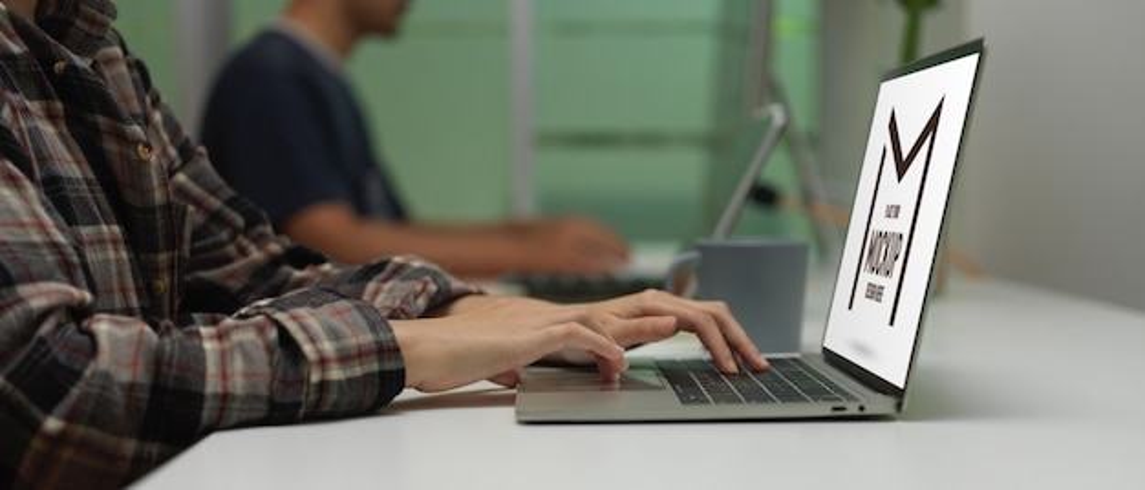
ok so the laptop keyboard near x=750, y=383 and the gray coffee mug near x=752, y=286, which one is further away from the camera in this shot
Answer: gray coffee mug
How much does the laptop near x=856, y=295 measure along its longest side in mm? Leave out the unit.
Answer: 336
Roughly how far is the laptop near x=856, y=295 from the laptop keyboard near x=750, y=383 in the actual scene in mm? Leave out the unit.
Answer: 96
